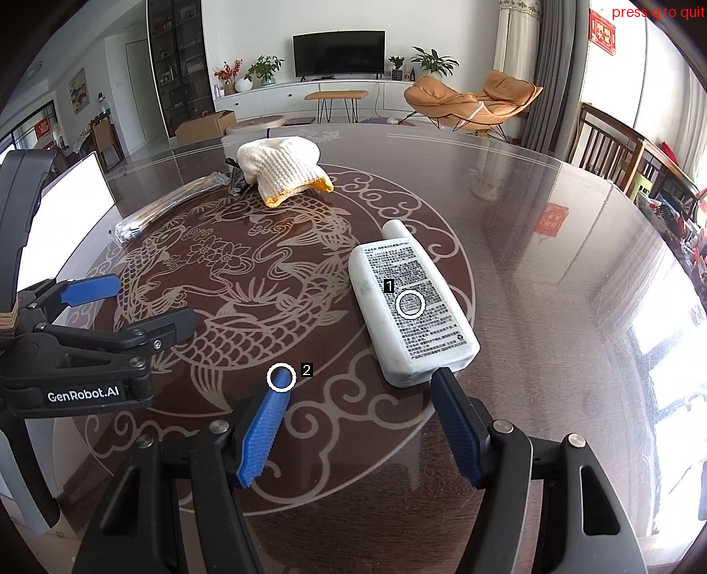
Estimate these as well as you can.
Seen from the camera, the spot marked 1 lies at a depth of 0.133 meters.
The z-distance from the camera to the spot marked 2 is 0.110 meters.
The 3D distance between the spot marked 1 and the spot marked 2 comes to 0.071 meters.
